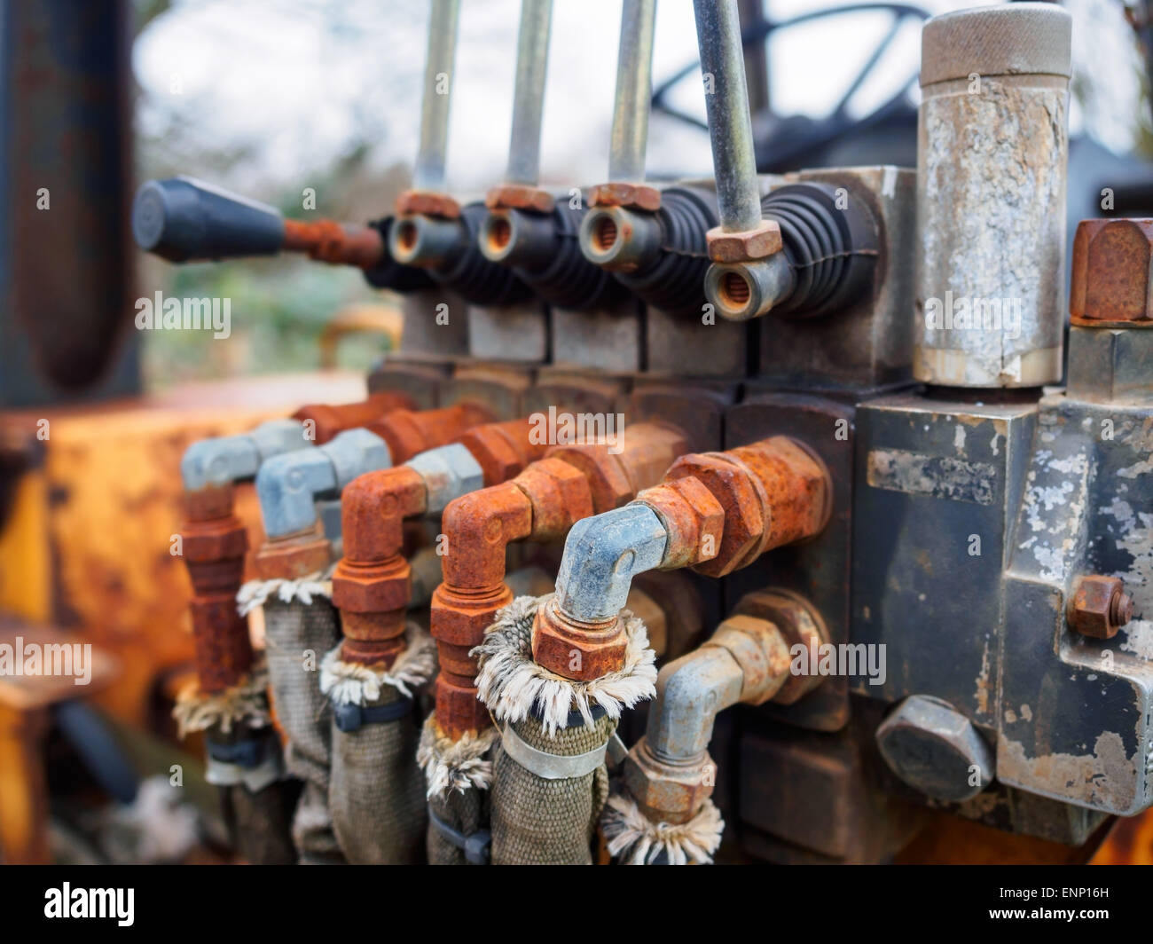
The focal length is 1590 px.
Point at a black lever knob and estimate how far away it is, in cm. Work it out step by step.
Position in the image: (203, 222)
Edges: (133, 211), (284, 234)
Apparent span = √((284 − 133)² + (234 − 211)²) = 153 px
Real span ≈ 5.7 cm
Distance from the camera = focal length × real span ÷ apparent span = 1590 × 5.7 ÷ 153 = 59.2 cm
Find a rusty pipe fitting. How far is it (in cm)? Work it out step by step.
Position in the image: (523, 521)
Edges: (438, 721), (639, 424)
Apparent span = √((639 − 438)² + (721 − 424)²) = 359 px
Real span ≈ 11.4 cm
Distance from the camera = focal length × real span ÷ apparent span = 1590 × 11.4 ÷ 359 = 50.5 cm
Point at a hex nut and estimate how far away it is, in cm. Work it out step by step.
Position in the image: (733, 506)
Edges: (708, 452), (742, 562)
Apparent span = √((742 − 708)² + (562 − 452)²) = 115 px
Real span ≈ 3.6 cm
Distance from the camera = focal length × real span ÷ apparent span = 1590 × 3.6 ÷ 115 = 49.8 cm
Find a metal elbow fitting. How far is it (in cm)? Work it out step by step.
Position in the image: (696, 709)
Edges: (641, 808), (764, 618)
Apparent span = √((764 − 641)² + (808 − 618)²) = 226 px
Real span ≈ 7.2 cm
Distance from the camera = focal length × real span ÷ apparent span = 1590 × 7.2 ÷ 226 = 50.7 cm
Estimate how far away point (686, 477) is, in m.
0.50
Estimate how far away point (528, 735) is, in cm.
47.9
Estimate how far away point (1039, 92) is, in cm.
50.5
